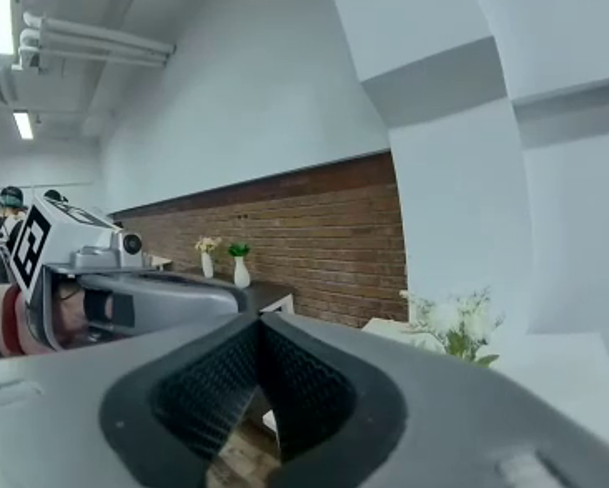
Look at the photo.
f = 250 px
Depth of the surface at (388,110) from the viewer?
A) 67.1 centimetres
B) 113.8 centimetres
A
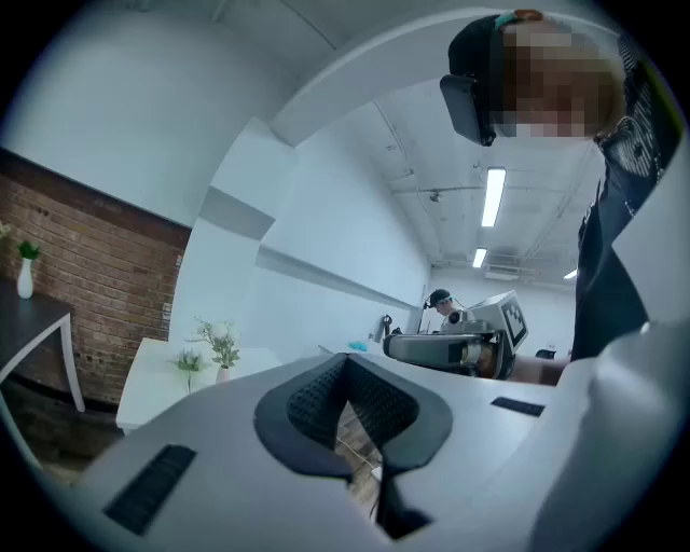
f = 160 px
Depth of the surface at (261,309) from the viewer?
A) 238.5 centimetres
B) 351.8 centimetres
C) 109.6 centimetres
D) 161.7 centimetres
C
